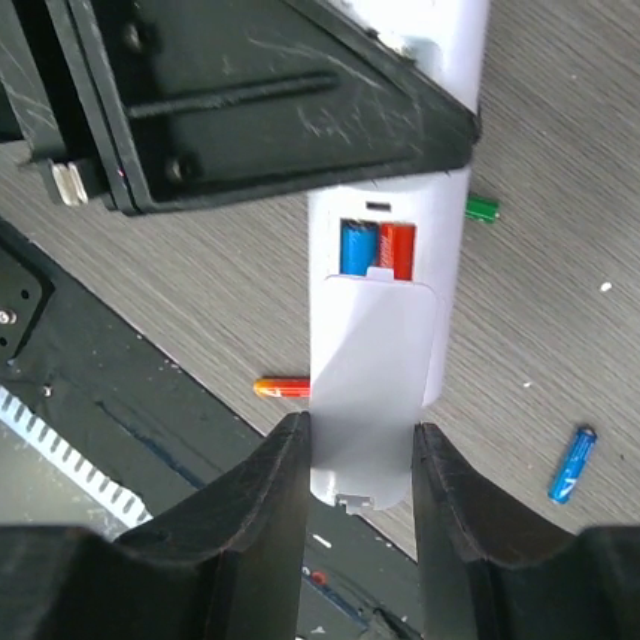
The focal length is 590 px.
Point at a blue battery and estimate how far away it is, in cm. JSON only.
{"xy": [584, 440], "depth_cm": 29.5}
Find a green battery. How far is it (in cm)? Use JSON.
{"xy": [481, 209], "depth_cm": 27.4}
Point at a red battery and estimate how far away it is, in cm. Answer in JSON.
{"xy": [397, 237], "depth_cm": 15.9}
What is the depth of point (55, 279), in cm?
35.7
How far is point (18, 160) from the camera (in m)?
0.340
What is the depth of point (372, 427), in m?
0.142
